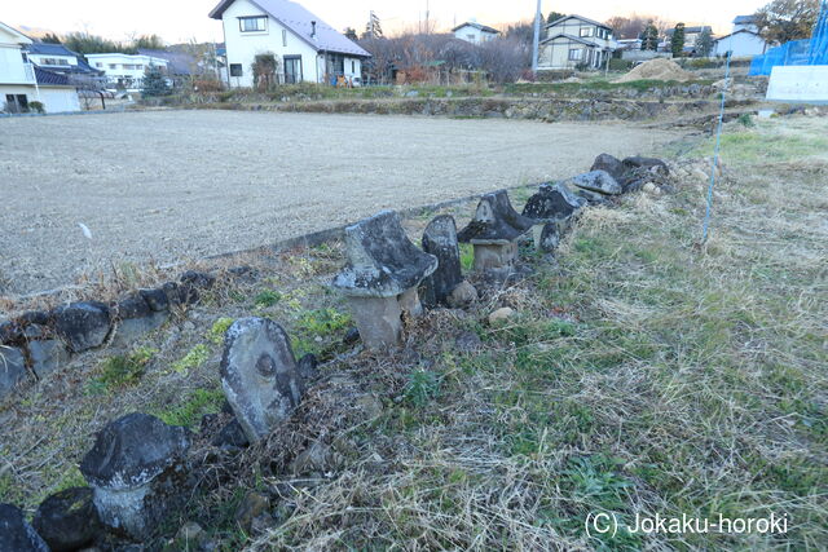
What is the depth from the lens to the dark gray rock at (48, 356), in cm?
276.6
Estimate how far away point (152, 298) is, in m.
3.172
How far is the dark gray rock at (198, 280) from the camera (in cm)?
344.9
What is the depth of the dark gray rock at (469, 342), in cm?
265.8
